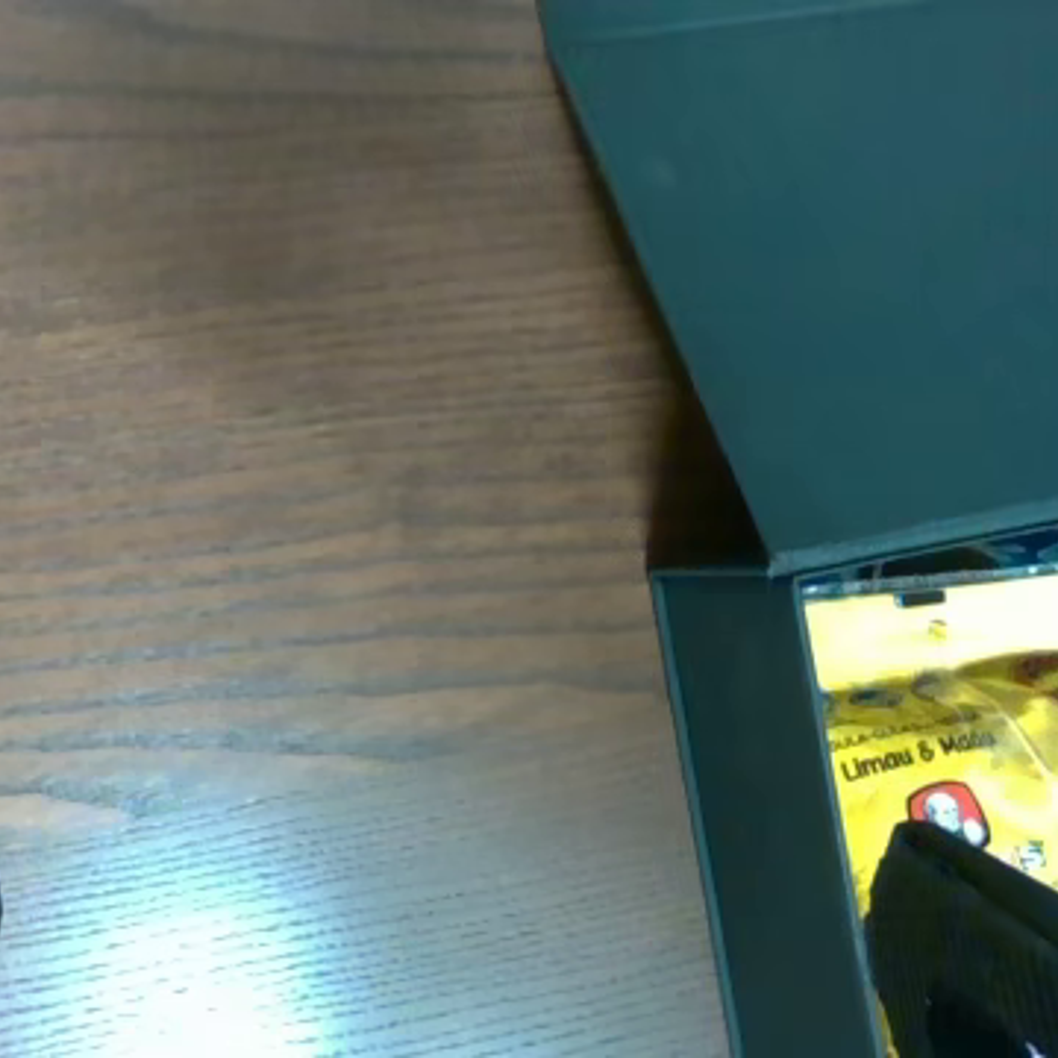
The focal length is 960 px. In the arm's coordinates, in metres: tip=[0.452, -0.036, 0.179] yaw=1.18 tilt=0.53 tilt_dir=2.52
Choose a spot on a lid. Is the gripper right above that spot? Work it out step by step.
Lid: pixel (1000, 268)
Spot straight below the gripper: (333, 682)
Gap right in the image: about 0.172 m
Gap up in the image: about 0.115 m
Image right, in the arm's axes = (cos(yaw), sin(yaw)) = (cos(1.18), sin(1.18)) = (0.381, 0.925)
Image up, in the arm's axes = (-sin(yaw), cos(yaw)) = (-0.925, 0.381)
Move = gap right * image right + gap up * image up = 0.172 * (0.381, 0.925) + 0.115 * (-0.925, 0.381) = (-0.041, 0.203) m
Goal = tip + move = (0.452, -0.036) + (-0.041, 0.203) = (0.411, 0.167) m
Length of the move = sqrt((-0.041)^2 + 0.203^2) = 0.207 m
Lined up (within 0.02 m)? 0.207 >= 0.02, so no
